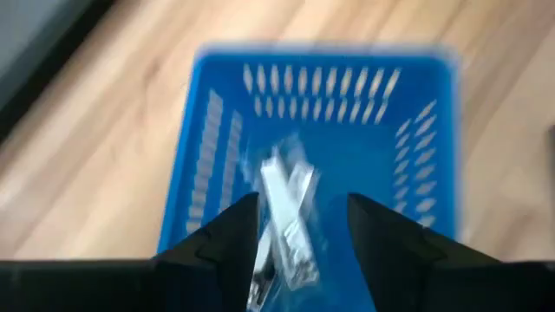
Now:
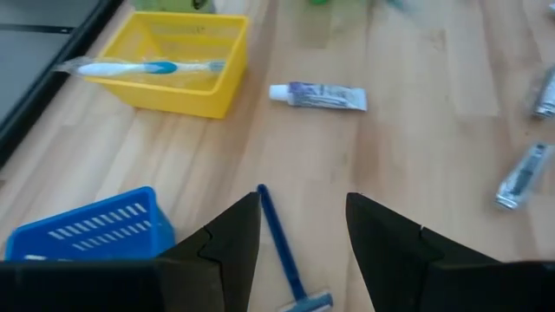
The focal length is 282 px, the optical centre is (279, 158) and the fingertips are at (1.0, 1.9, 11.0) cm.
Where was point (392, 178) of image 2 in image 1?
out of view
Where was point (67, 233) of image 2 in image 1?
[262, 81]
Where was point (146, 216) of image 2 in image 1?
[380, 100]
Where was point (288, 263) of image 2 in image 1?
out of view
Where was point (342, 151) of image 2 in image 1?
out of view
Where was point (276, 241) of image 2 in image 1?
out of view
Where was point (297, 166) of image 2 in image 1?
out of view
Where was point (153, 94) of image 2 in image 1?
out of view
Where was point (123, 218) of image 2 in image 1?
[349, 88]
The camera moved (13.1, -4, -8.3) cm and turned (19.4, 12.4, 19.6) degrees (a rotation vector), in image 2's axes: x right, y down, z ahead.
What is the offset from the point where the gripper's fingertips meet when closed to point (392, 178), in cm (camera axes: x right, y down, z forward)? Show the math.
Match in image 1: out of view, so can't triangulate
Depth ~ 25.4 cm
Right of the camera = (x - centre x) * depth / focal length = (392 - 279) * 25.4 / 282 = 10.2 cm
Down from the camera = (y - centre y) * depth / focal length = (178 - 158) * 25.4 / 282 = 1.8 cm
Offset = (right, down, depth) - fingertips = (10.2, 1.8, 25.4) - (1.0, 1.9, 11.0) = (9.2, -0.1, 14.4) cm
Would closing now pinch that exact spot? no
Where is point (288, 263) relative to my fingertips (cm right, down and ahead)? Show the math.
Match in image 1: out of view, so can't triangulate
Depth ~ 22.3 cm
Right of the camera = (x - centre x) * depth / focal length = (288 - 279) * 22.3 / 282 = 0.7 cm
Down from the camera = (y - centre y) * depth / focal length = (263 - 158) * 22.3 / 282 = 8.3 cm
Offset = (right, down, depth) - fingertips = (0.7, 8.3, 22.3) - (1.0, 1.9, 11.0) = (-0.3, 6.4, 11.3) cm
Would closing now pinch that exact spot? no
